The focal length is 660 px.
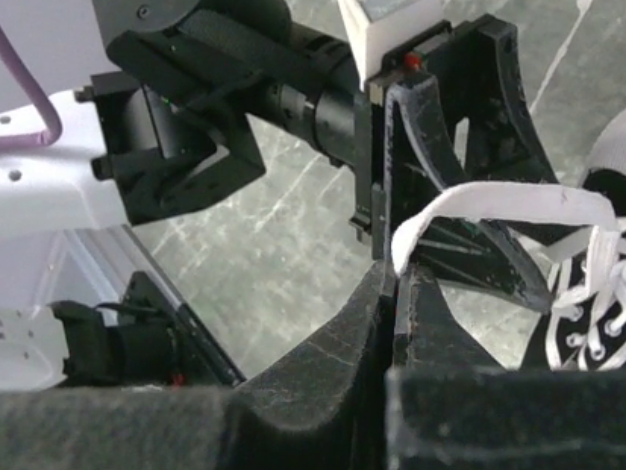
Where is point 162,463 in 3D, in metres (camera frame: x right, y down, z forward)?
(-0.007, 0.011, 0.035)

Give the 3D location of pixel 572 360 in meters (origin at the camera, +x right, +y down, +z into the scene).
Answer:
(0.137, 0.067, 0.334)

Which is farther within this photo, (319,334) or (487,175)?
(487,175)

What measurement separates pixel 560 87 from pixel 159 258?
47.9 centimetres

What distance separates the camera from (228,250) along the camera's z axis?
0.66 m

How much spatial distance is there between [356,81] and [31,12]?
0.55 meters

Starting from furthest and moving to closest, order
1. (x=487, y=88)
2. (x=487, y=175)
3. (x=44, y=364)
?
(x=44, y=364) → (x=487, y=175) → (x=487, y=88)

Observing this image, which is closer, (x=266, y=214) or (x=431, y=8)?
(x=431, y=8)

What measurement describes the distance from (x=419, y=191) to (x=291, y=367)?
210 millimetres

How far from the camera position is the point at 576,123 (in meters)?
0.40

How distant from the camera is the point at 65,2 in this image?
0.74 meters

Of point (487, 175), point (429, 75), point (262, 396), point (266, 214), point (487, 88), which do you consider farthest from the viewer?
point (266, 214)

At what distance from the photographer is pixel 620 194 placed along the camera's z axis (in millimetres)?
336

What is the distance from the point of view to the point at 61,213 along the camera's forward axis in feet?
1.18

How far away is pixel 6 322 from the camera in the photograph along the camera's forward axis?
1.801 ft

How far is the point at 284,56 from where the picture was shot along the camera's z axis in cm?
30.3

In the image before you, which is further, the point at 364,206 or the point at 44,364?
the point at 44,364

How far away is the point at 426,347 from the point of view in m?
0.09

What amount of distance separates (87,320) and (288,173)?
223mm

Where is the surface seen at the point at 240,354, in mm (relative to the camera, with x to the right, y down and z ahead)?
(-64, 109, 639)

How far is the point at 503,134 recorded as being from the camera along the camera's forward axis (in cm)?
30.9

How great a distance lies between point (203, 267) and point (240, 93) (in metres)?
0.36

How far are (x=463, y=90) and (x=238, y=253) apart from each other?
1.245 ft
